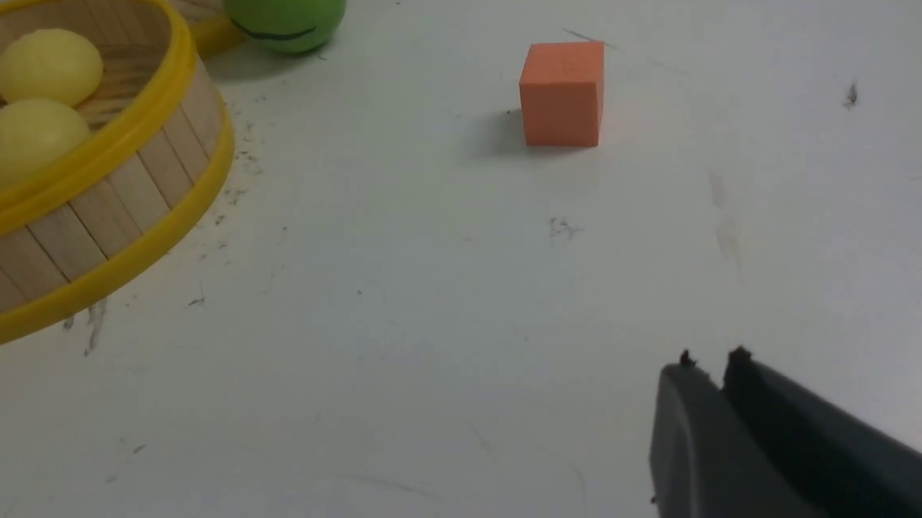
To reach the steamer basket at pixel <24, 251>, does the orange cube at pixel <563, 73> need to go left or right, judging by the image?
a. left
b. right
a. left
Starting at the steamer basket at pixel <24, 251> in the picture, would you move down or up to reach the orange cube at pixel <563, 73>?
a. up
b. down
a. up
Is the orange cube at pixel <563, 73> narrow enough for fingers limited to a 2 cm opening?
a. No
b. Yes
a. No
